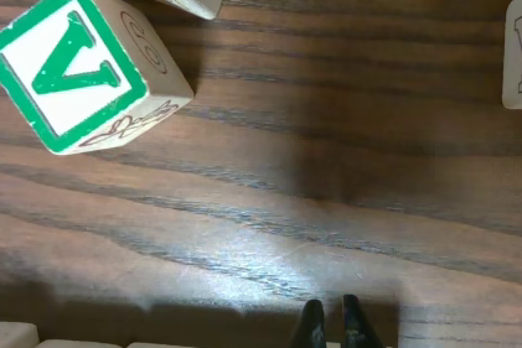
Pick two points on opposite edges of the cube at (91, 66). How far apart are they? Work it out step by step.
Physical size ≈ 4.0 cm
Endpoints: (23, 115), (150, 25)
Size in the image = √((150 − 23)² + (115 − 25)²) = 156 px
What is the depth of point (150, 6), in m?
0.117
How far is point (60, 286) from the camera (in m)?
0.133
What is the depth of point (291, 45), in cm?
11.7
